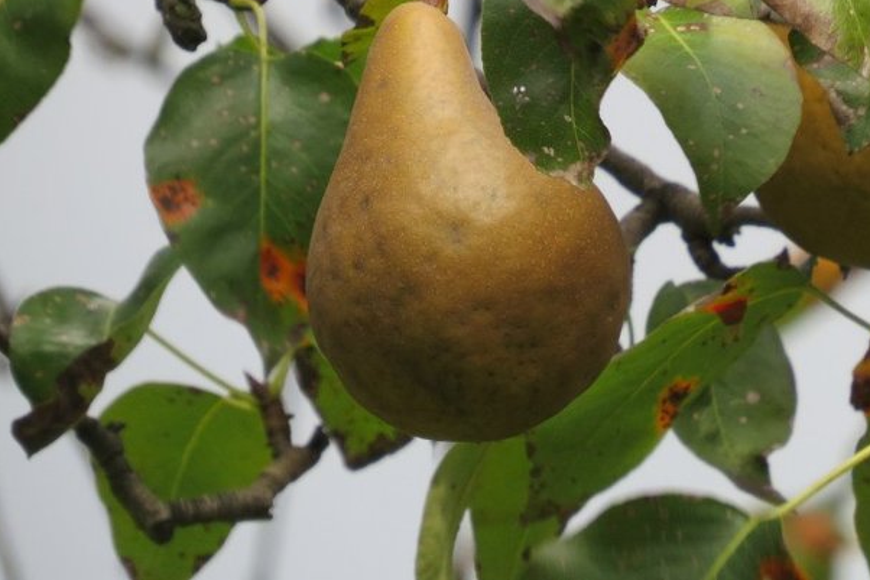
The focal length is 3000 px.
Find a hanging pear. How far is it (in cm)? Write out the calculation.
Position in the image: (457, 255)
Edge pixels: (386, 19), (513, 434)
Size in the image = sqrt((513 - 386)^2 + (434 - 19)^2) = 434 px
Real size ≈ 8.4 cm
Distance from the camera = focal length * real size / size in the image = 3000 * 8.4 / 434 = 58.1 cm
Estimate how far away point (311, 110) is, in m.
0.714
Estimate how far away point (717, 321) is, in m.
0.683
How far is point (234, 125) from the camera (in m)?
0.714
